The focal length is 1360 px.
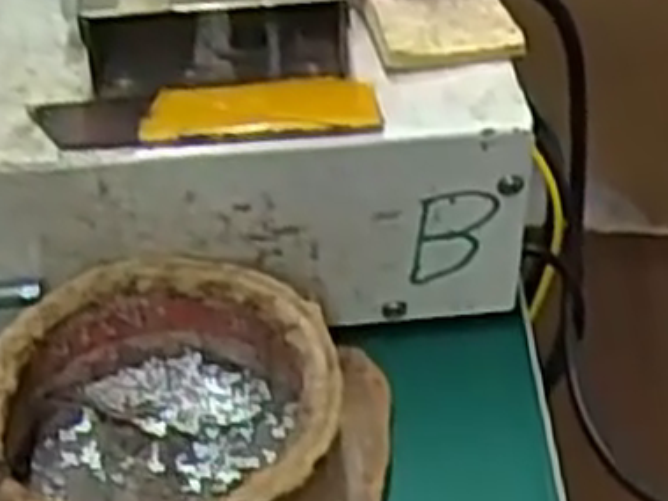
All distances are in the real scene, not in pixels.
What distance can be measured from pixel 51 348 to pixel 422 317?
0.329 feet

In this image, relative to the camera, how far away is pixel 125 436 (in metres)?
0.341

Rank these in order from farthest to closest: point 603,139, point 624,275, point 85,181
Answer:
point 603,139 → point 624,275 → point 85,181

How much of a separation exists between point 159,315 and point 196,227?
0.086 ft

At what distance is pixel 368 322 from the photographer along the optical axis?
37.0cm

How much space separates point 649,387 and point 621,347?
5.0 cm

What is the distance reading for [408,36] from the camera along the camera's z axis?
0.347 meters

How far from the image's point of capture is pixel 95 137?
32.4 centimetres

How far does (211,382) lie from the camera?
0.348m

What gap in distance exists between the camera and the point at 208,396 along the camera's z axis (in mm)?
346

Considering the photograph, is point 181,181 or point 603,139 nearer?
point 181,181

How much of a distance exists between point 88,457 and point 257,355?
0.050 meters

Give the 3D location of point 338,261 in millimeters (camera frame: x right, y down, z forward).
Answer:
(1, 3, 354)

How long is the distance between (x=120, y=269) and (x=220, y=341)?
0.116 ft

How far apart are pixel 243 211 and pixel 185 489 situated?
69 millimetres

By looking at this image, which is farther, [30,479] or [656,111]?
[656,111]

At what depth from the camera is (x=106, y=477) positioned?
333 mm

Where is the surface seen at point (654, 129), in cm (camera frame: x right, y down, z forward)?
(33.0, -12.5, 139.4)

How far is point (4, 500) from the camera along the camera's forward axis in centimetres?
29.0

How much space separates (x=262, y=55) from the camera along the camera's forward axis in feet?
1.144

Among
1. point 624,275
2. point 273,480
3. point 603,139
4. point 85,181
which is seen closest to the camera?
point 273,480

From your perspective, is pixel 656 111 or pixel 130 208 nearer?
pixel 130 208

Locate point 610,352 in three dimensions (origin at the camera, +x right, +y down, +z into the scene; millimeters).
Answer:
(205, 75, 1009)
